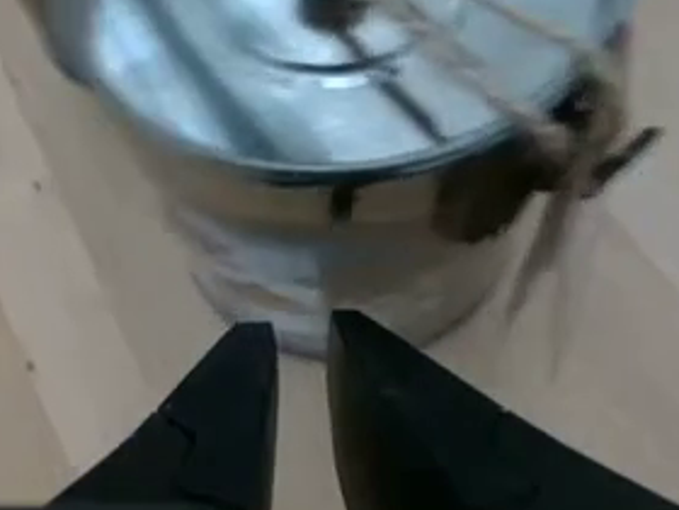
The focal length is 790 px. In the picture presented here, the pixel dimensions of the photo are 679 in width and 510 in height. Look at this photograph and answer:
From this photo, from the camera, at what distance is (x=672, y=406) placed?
0.543ft

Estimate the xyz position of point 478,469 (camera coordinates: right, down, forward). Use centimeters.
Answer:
(1.1, 1.7, 6.6)

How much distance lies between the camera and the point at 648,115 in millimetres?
187

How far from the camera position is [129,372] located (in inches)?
12.55

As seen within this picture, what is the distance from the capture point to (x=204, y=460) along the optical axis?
0.208 feet

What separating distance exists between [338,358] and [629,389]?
92 mm

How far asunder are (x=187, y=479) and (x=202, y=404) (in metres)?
0.014

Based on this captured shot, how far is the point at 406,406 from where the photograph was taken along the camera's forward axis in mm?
77

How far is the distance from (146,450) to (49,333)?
28.2 centimetres

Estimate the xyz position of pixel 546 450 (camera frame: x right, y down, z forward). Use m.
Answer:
(0.017, 0.016, 0.069)

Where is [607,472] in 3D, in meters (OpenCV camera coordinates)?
(0.020, 0.017, 0.066)

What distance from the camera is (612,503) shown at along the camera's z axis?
0.203 feet

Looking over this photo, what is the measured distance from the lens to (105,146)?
1.162 feet

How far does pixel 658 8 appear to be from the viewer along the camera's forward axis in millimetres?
197

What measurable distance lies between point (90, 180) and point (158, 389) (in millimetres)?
103

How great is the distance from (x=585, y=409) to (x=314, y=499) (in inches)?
6.37

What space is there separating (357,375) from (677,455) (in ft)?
0.332

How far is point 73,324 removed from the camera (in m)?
0.326
